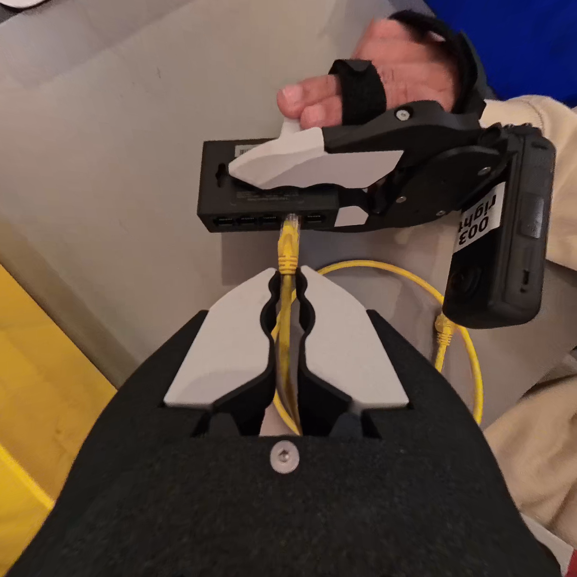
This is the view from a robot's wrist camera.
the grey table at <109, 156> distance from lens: 8.7 inches
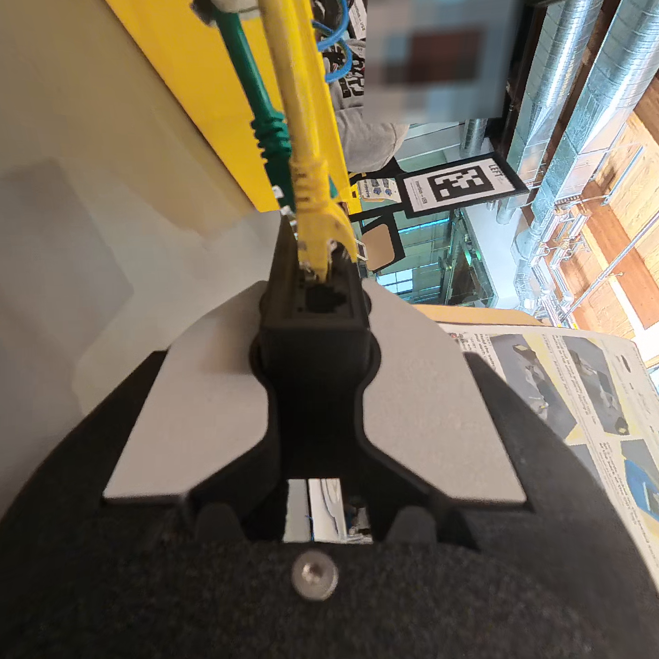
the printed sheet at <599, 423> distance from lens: 18.0 inches
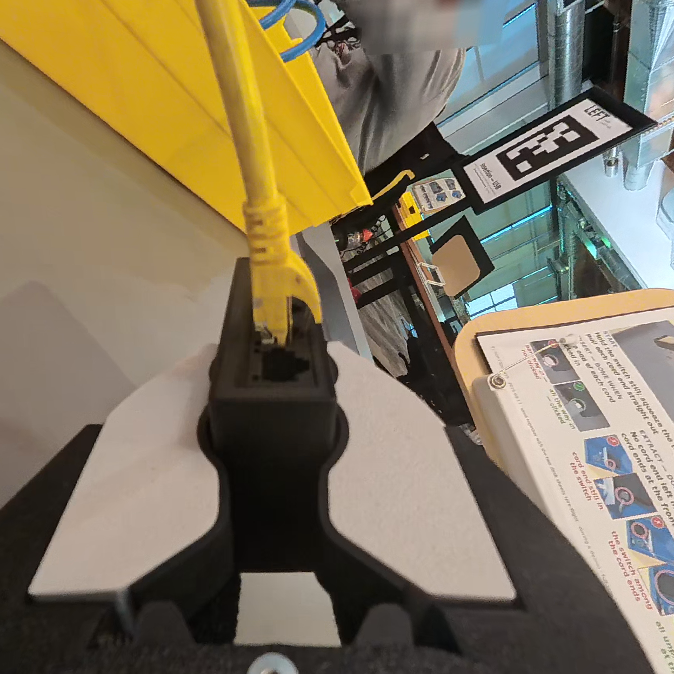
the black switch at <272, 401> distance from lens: 3.0 inches
